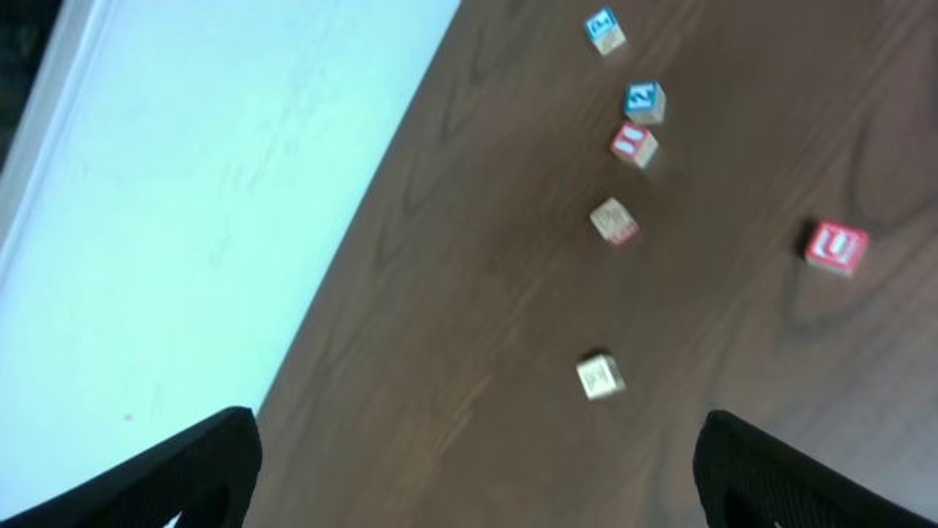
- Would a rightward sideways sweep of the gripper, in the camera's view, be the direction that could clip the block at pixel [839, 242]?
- yes
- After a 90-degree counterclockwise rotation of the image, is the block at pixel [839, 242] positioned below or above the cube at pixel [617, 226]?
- above
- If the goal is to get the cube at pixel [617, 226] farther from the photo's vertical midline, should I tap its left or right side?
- left
